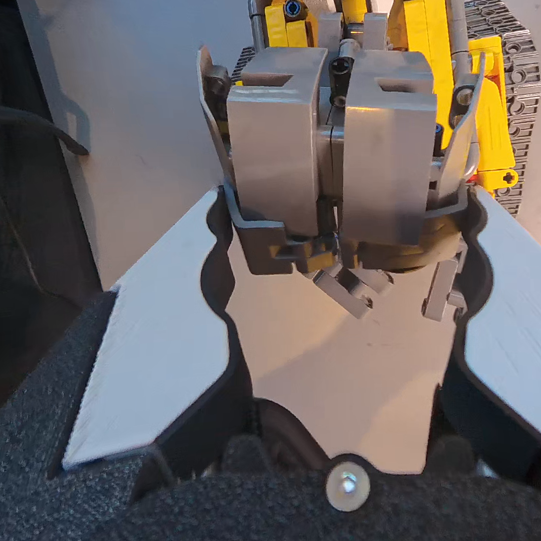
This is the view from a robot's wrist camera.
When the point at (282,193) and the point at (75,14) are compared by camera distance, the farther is the point at (75,14).
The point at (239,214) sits 13.0 cm from the camera.
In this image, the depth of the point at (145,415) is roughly 7.2 cm.
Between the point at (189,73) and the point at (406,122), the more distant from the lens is the point at (189,73).
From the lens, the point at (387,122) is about 10.0 cm away.
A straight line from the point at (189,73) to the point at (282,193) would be 22.2 cm long.
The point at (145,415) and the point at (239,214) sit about 7.2 cm from each other.
